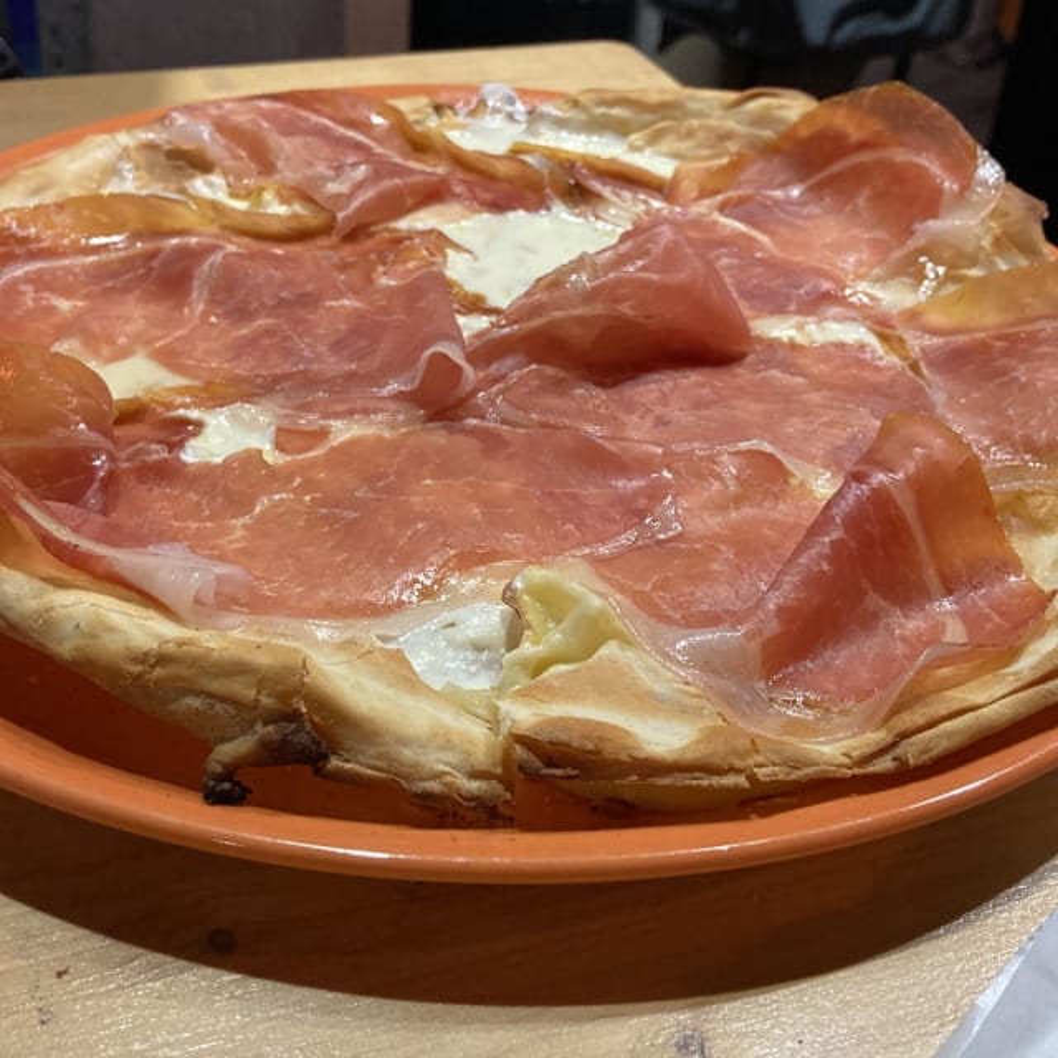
1. Which is nearer to the camera, would you say: the prosciutto slice at x=728, y=402 or the charred spot on crust at x=257, y=756?
the charred spot on crust
